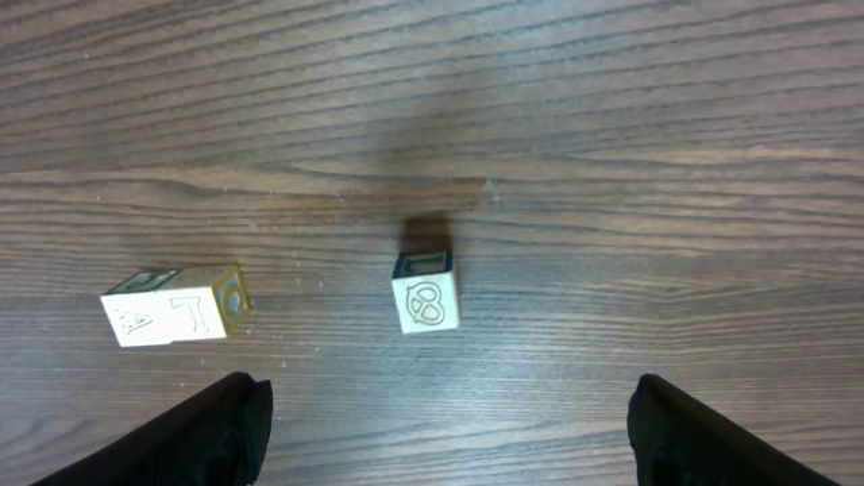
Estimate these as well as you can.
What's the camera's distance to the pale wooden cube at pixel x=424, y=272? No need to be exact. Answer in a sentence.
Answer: I'd say 21 centimetres.
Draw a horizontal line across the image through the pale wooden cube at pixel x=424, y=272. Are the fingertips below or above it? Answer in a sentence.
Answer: The fingertips appear below the pale wooden cube at pixel x=424, y=272 in the image.
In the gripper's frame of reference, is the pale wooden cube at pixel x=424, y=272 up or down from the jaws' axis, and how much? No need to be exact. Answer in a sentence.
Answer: The gripper should go 3 centimetres down.
